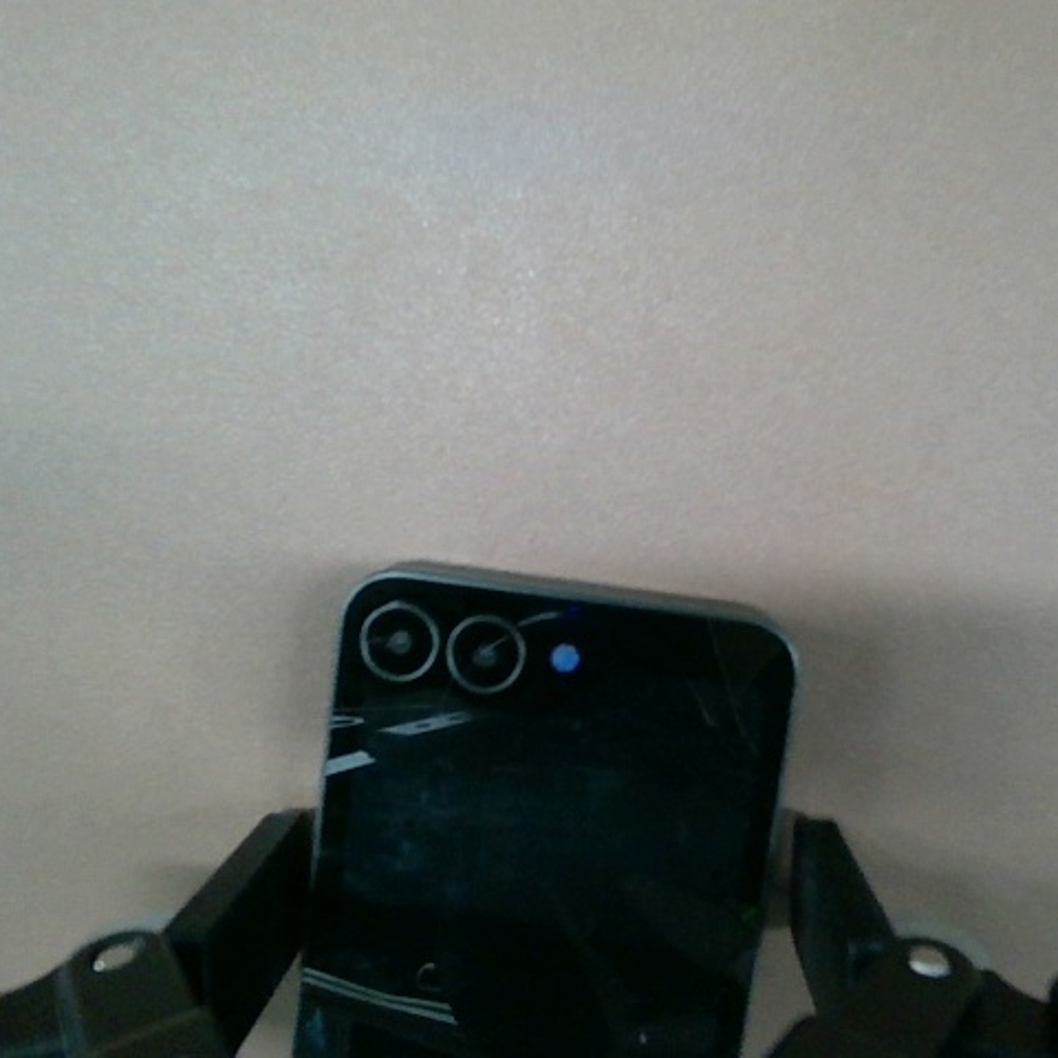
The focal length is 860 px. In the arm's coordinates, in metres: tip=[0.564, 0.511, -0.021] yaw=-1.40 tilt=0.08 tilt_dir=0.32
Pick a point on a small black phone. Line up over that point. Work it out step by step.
Small black phone: pixel (545, 827)
Spot straight below the gripper: (559, 842)
Offset right in the image ≈ 0.001 m
Offset up in the image ≈ 0.015 m
Image right, in the arm's axes = (cos(yaw), sin(yaw)) = (cos(-1.40), sin(-1.40)) = (0.170, -0.985)
Image up, in the arm's axes = (-sin(yaw), cos(yaw)) = (0.985, 0.170)
Move = offset right × image right + offset up × image up = 0.001 × (0.170, -0.985) + 0.015 × (0.985, 0.170) = (0.015, 0.002) m
New position = tip + move = (0.564, 0.511) + (0.015, 0.002) = (0.579, 0.513) m
Length of the move = √(0.015² + 0.002²) = 0.015 m
Already lined up (within 0.02 m)? 0.015 < 0.02, so yes
